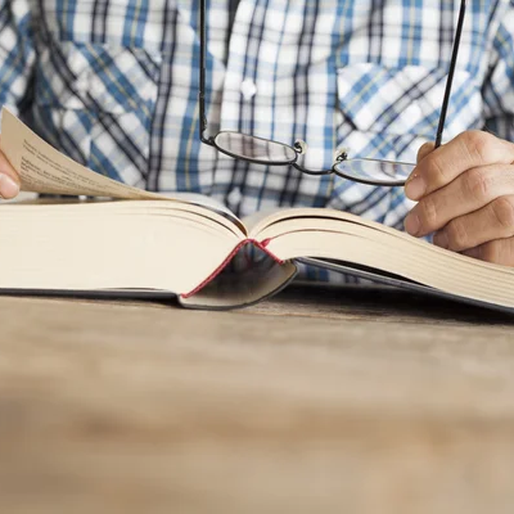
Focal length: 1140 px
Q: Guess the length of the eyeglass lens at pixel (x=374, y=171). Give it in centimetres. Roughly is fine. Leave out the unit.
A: 5
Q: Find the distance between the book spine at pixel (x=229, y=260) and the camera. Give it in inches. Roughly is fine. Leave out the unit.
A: 23
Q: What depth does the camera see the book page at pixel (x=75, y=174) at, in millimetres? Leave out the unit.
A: 593
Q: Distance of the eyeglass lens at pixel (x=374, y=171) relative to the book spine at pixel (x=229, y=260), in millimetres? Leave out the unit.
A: 161
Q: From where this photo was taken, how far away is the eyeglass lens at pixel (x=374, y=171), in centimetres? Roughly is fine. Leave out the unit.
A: 71
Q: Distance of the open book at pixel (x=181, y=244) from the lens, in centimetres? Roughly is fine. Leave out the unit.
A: 58
